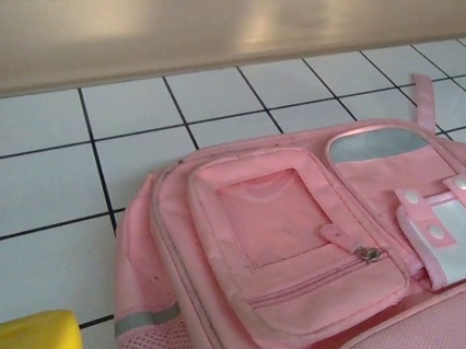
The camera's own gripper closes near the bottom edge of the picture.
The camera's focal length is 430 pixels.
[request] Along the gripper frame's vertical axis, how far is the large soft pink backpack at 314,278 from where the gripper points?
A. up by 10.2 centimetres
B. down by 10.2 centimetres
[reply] B
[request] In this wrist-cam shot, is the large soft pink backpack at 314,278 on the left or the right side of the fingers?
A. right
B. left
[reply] A
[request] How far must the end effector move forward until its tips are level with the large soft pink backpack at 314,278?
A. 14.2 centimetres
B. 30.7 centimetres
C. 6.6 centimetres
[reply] A
